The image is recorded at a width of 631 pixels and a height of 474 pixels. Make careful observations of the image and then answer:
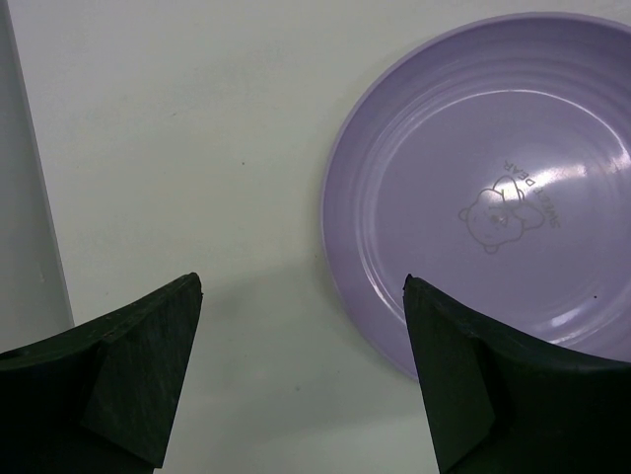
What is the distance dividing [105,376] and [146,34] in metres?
0.278

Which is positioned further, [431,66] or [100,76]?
[100,76]

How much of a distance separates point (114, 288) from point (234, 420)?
131 mm

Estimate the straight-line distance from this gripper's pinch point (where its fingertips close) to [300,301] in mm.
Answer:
101

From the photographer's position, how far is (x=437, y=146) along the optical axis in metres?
0.223

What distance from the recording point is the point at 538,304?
0.686 feet

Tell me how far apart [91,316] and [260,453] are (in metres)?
0.164

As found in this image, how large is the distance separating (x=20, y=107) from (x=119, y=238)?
0.529 feet

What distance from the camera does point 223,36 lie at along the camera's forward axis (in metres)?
0.263

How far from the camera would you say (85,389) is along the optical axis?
0.249 ft

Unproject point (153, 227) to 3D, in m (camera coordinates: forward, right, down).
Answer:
(0.278, -0.120, -0.007)

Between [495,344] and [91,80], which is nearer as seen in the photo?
[495,344]

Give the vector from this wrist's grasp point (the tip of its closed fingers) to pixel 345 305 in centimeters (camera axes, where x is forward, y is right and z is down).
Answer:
(8.3, 2.3, 2.2)

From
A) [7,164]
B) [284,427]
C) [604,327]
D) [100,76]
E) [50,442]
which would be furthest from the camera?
[7,164]

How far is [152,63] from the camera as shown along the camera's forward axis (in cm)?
27.9

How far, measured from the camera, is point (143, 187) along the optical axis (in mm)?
281

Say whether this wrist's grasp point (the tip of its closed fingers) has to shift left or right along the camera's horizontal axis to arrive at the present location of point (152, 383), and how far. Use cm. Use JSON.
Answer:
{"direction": "left", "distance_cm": 3.9}

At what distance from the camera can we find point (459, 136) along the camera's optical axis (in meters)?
0.220

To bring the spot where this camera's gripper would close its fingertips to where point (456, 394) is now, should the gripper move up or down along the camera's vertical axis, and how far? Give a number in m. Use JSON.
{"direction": "down", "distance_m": 0.020}

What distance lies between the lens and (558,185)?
20.6 cm

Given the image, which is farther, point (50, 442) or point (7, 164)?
point (7, 164)

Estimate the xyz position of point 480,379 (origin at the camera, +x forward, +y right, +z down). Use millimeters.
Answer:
(80, 34, 30)

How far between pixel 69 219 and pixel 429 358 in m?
0.298

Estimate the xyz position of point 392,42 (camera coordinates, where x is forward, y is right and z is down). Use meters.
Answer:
(0.231, 0.044, -0.117)

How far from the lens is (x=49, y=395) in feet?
0.217

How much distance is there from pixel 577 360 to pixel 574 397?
2.1cm

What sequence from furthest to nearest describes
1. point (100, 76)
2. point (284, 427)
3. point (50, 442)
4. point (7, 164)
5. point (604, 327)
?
point (7, 164) > point (100, 76) > point (284, 427) > point (604, 327) > point (50, 442)
